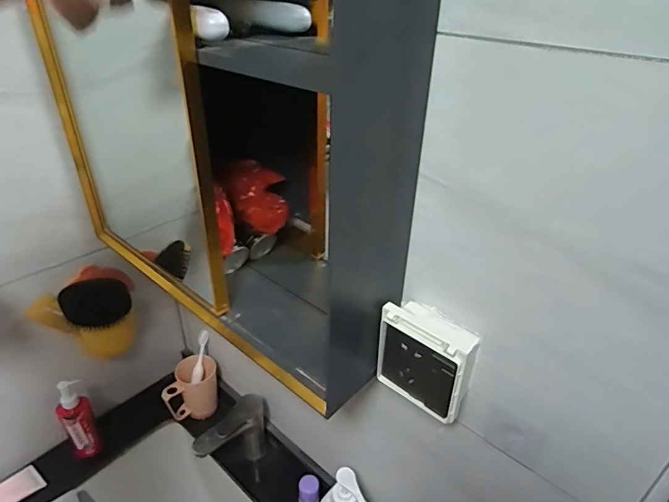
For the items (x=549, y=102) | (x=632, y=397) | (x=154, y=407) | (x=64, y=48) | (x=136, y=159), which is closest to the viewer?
(x=549, y=102)

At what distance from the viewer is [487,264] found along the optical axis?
0.431 m

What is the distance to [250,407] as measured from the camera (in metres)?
0.803

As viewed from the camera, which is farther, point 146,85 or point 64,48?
point 146,85

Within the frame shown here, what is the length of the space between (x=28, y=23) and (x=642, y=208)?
73.6 centimetres

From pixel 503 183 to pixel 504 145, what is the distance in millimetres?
31

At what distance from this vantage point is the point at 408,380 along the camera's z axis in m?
0.485

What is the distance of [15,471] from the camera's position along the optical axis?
0.831m

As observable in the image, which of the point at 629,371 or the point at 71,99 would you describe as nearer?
the point at 629,371

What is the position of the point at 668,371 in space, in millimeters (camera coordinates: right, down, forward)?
(264, 95, 355)

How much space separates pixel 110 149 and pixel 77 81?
0.122 metres

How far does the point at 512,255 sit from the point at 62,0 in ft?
1.429

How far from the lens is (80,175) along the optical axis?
736 mm

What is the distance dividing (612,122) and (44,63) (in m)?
0.706

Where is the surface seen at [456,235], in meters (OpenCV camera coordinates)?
(0.118, -0.015, 0.435)

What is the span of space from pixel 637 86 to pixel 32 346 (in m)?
0.895

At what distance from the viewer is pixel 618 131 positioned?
1.052ft

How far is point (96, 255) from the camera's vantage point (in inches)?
31.56

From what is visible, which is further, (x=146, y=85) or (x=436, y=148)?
(x=146, y=85)

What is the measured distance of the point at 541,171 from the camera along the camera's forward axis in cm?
36.1

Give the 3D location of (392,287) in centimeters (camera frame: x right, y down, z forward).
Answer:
(6.3, 3.9, 48.3)

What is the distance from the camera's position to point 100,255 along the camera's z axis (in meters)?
0.808

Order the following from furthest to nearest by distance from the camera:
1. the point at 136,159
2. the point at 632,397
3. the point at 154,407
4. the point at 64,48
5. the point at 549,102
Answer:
the point at 154,407 → the point at 136,159 → the point at 64,48 → the point at 632,397 → the point at 549,102
